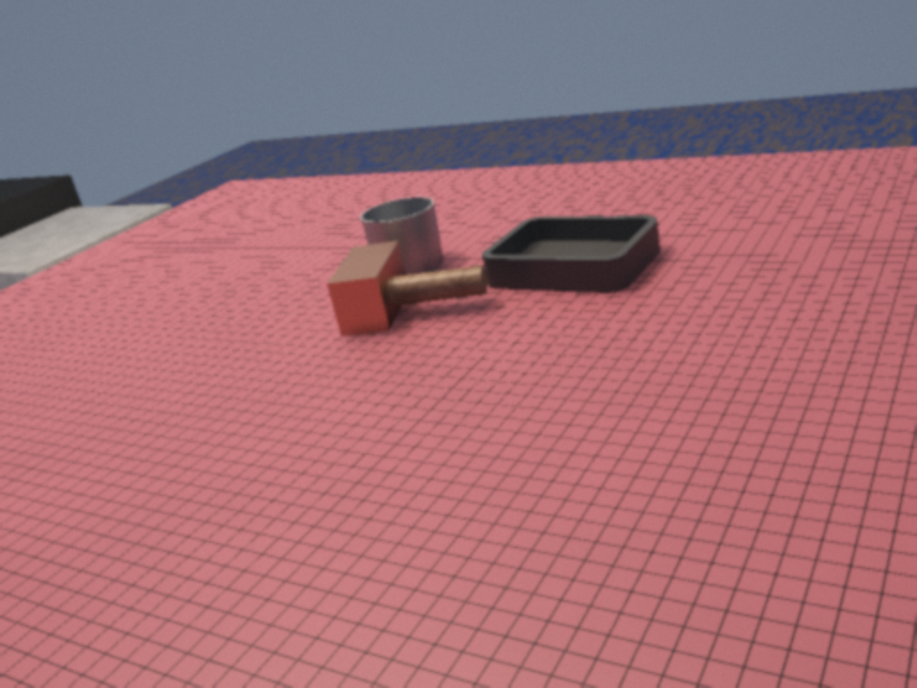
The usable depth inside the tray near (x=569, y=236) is 18 millimetres.
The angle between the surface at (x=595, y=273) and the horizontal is 90°.
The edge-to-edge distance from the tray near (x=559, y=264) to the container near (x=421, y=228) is 56 millimetres.
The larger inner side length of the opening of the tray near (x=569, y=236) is 94 millimetres.
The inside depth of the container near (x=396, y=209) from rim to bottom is 44 millimetres.
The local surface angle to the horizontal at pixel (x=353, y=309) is 90°.
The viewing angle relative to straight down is 66°.
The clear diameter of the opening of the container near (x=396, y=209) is 54 millimetres.
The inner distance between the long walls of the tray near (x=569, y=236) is 71 millimetres.
